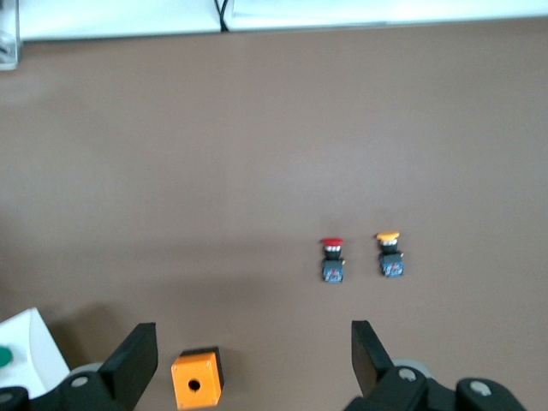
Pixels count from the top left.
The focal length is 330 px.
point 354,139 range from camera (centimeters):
61.4
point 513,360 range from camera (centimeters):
60.4
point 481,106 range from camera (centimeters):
60.1
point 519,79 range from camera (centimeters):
59.6
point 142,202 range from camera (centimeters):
63.8
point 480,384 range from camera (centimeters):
9.5
